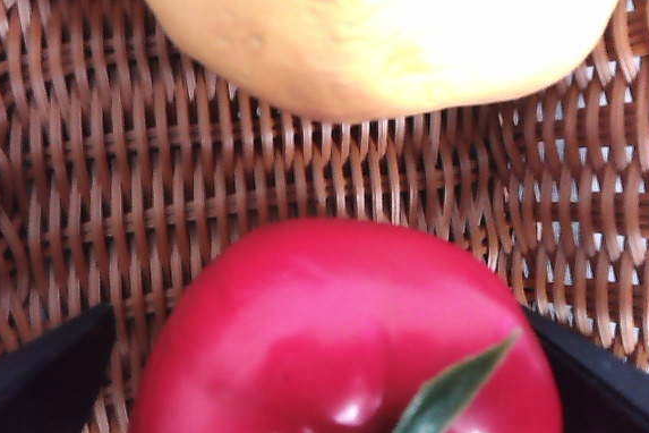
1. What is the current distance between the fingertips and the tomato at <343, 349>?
Something like 4.9 cm.
